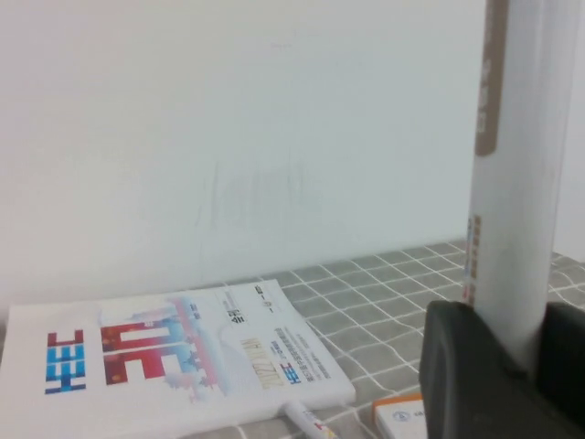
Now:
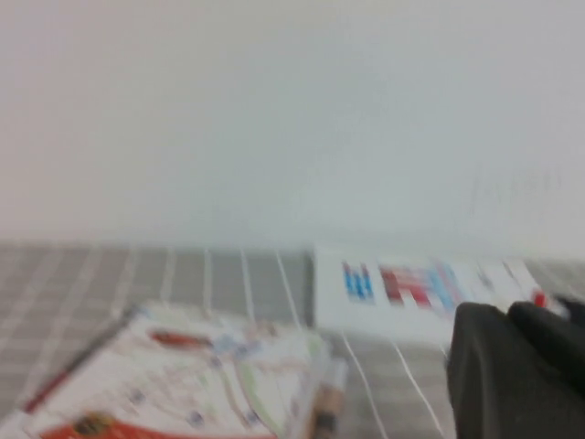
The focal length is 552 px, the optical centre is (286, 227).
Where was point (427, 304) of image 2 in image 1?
[160, 372]
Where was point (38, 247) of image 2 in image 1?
out of view
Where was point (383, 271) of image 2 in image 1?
[105, 334]
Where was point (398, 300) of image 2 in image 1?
[122, 378]
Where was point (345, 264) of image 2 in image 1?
[51, 338]
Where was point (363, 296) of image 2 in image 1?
[70, 390]
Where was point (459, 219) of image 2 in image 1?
[200, 242]
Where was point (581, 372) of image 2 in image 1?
on the gripper
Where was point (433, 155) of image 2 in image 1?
[154, 171]
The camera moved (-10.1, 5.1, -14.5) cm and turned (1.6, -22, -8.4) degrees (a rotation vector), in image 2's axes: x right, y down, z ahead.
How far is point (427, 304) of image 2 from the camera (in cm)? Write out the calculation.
In image 1: (160, 372)
Lens distortion: small
Without the rotation = (160, 372) rotated by (-1.6, 22, 8.4) degrees = (353, 381)
Disparity in y = 381 − 304 = 77 px
Pixels from centre = 381 − 227 = 154 px
Depth = (focal length × move down − pixels from centre × move ahead) ÷ disparity = (552 × 5.1 − 154 × (-14.5)) ÷ 77 = (2815.2 − (-2233)) ÷ 77 = 5048.2 ÷ 77 = 65.6 cm
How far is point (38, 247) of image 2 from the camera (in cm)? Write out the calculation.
In image 1: out of view, so can't triangulate
Depth ≈ 73.5 cm
